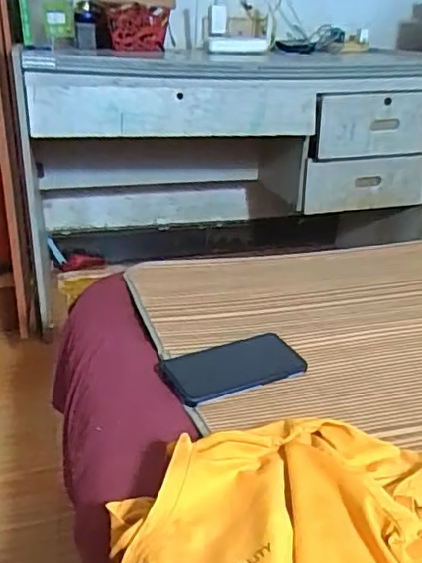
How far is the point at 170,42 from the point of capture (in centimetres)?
189.1

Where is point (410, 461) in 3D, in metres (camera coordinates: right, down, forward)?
(0.178, 0.161, 0.515)

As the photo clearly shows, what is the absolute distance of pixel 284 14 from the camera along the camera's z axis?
1.950 metres

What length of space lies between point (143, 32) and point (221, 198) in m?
0.605

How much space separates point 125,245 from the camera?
2167 millimetres

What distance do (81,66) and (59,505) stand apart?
3.224 ft

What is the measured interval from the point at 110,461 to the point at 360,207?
1.293m

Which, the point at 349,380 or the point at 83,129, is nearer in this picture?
the point at 349,380

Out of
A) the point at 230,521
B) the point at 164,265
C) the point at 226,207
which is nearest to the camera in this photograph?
the point at 230,521

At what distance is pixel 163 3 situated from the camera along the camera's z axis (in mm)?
1752

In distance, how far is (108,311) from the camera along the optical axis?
813mm

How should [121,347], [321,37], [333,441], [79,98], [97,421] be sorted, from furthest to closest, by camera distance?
[321,37]
[79,98]
[121,347]
[97,421]
[333,441]

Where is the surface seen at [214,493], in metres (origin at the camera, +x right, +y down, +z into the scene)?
(0.003, 0.165, 0.450)

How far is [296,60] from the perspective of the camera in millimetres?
1584

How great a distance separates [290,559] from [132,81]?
1.260 m

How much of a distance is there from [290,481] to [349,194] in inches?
51.83

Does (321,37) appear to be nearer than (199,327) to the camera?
No

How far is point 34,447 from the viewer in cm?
121.3

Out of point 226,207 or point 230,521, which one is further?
point 226,207

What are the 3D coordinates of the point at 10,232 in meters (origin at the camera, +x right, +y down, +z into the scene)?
(-0.528, -0.128, 1.557)

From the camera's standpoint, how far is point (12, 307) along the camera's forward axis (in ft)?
5.268

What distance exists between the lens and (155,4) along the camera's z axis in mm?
1761

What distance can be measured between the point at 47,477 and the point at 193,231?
1296 millimetres
